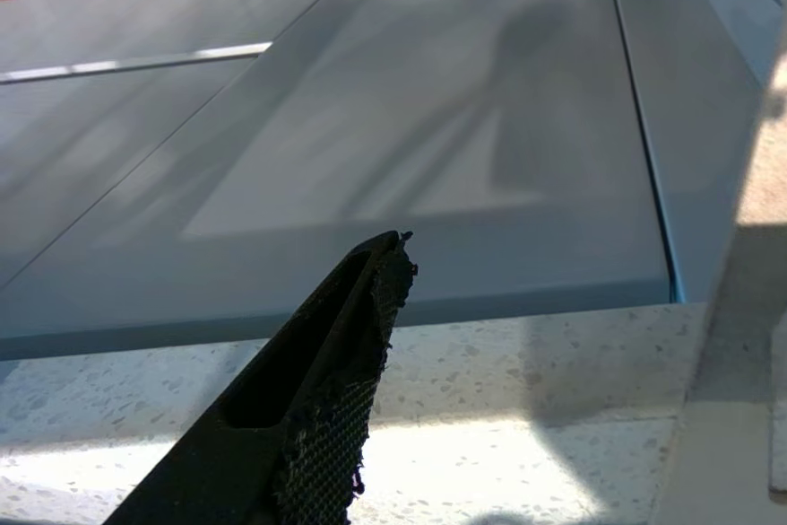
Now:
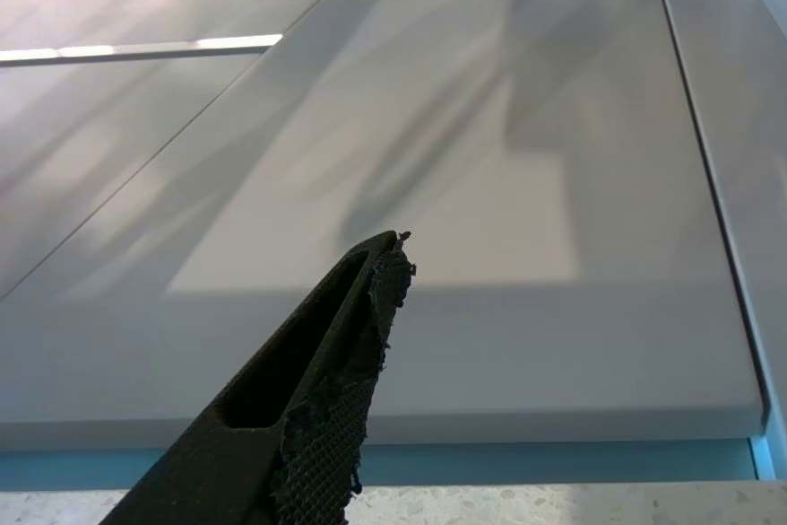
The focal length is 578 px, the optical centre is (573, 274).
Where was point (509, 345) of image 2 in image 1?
[473, 252]
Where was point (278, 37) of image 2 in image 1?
[268, 44]
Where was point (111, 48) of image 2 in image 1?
[117, 62]
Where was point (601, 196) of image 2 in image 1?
[553, 144]
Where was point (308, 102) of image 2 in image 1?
[298, 92]
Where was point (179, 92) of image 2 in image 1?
[182, 92]
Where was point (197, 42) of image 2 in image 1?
[195, 53]
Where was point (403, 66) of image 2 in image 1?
[382, 59]
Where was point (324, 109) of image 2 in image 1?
[313, 96]
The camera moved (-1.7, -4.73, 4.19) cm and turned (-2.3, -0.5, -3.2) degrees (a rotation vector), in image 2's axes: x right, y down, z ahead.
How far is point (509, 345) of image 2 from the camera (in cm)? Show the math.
Same point in image 1: (473, 252)
Lens distortion: small
Without the rotation = (473, 252) rotated by (2.3, 0.5, 3.2) degrees = (480, 223)
Shift in y = 223 - 345 = -122 px
Pixels from centre = 223 - 274 = -51 px
Depth = (focal length × move down - pixels from centre × move ahead) / shift = (578 × (-4.73) - (-51) × 4.19) / (-122) = (-2733.94 - (-213.69)) / (-122) = -2520.25 / (-122) = 20.7 cm
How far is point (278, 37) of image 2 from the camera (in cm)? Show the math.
Same point in image 1: (268, 44)
Lens distortion: small
Without the rotation = (268, 44) rotated by (2.3, 0.5, 3.2) degrees = (283, 1)
Shift in y = 1 - 37 = -36 px
Pixels from centre = 1 - 274 = -273 px
Depth = (focal length × move down - pixels from centre × move ahead) / shift = (578 × (-4.73) - (-273) × 4.19) / (-36) = (-2733.94 - (-1143.87)) / (-36) = -1590.07 / (-36) = 44.2 cm
